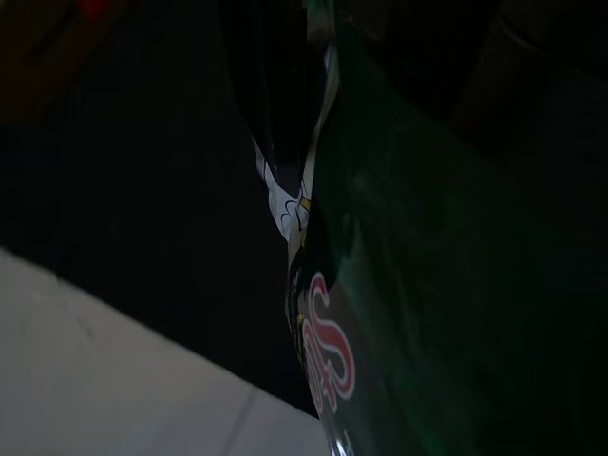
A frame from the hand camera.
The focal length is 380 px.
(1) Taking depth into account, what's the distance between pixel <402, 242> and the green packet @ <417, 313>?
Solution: 0.012 m.
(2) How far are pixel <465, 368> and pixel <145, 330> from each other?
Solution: 0.462 m.
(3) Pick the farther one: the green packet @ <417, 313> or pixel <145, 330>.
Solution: Pixel <145, 330>.
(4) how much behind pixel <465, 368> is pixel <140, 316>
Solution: 0.402 m.
